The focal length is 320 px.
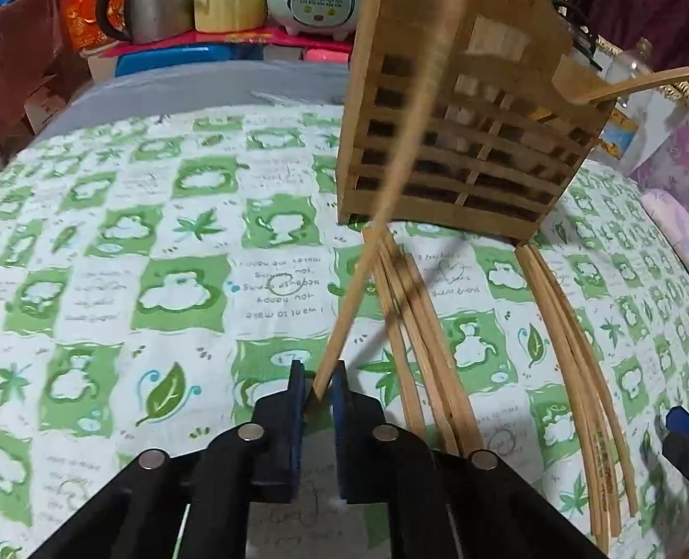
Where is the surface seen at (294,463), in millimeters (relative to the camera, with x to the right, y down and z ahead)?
(-11, 44, 67)

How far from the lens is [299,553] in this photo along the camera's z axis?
0.268 ft

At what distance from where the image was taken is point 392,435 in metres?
0.076

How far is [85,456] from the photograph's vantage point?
80mm

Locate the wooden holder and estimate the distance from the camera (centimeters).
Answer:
(464, 144), 14.6 centimeters

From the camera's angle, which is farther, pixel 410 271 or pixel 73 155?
pixel 73 155

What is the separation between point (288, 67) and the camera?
0.376m

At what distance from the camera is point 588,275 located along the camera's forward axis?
20.5 centimetres

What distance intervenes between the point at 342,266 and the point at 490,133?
0.102 metres

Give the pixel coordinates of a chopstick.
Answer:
(401, 180)

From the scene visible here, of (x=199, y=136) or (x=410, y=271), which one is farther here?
(x=199, y=136)

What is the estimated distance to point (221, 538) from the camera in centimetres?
4.0

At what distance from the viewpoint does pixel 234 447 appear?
0.217 feet

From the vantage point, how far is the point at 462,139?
0.142 metres

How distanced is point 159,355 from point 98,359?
31mm

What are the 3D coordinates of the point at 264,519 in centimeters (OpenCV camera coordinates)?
(-2.6, 8.4, 8.7)

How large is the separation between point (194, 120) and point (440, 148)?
0.211m

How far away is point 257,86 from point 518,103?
29.6cm

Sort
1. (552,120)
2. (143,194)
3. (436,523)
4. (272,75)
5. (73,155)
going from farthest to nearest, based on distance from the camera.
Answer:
1. (272,75)
2. (73,155)
3. (143,194)
4. (552,120)
5. (436,523)
